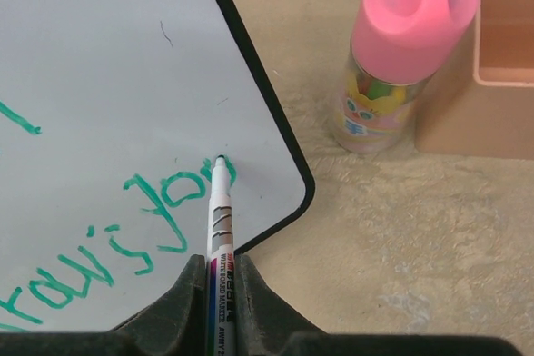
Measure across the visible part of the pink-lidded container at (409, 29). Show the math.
Physical span ≈ 3.7 cm
Edges: (351, 39), (426, 81)
Apparent span = √((426 - 351)² + (81 - 39)²) = 86 px
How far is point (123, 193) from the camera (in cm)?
18.4
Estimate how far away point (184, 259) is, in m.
0.222
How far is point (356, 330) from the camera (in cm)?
24.4
